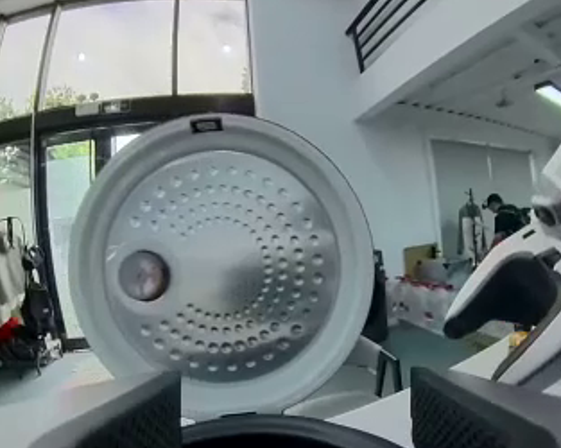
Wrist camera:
### Pick the nearer of point <456, 129> and point <429, 296>.
point <429, 296>

### If you measured straight from point <429, 296> to point <502, 138> with a ruler, what would you get?
Estimated: 416 cm.

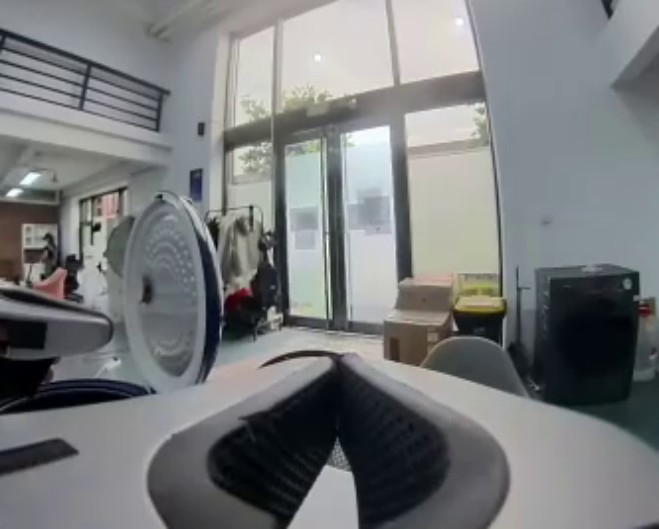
### Pick the nearer of point <373, 329> and point <557, 113>.
point <557, 113>

### If you measured straight from point <523, 359> to point <151, 250> with a ruler, what would you get?
Estimated: 303 cm.

